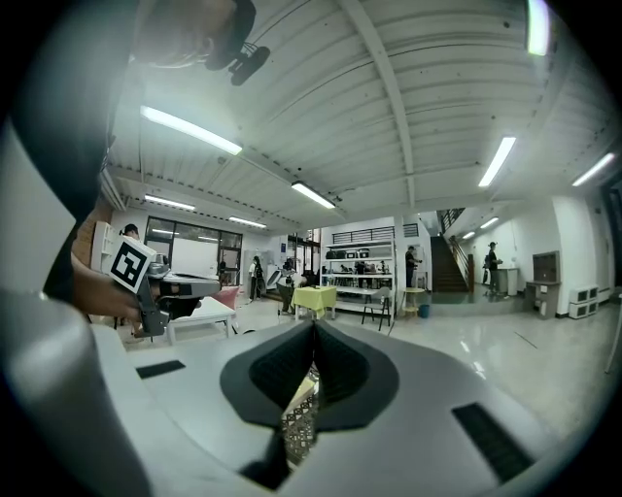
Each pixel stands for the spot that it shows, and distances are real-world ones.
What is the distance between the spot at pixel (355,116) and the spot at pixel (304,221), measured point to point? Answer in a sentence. In the real scene, the spot at pixel (355,116) and the spot at pixel (304,221) are separated by 4.02 meters, point to point.
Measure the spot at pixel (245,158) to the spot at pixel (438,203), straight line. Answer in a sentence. Going straight from the spot at pixel (245,158) to the spot at pixel (438,203) covers 4.19 meters.
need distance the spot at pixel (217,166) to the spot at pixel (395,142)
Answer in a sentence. The distance of the spot at pixel (217,166) from the spot at pixel (395,142) is about 2.85 meters.
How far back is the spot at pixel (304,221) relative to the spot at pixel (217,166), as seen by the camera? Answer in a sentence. Behind the spot at pixel (217,166), at a greater camera distance, sits the spot at pixel (304,221), by 3.13 meters.
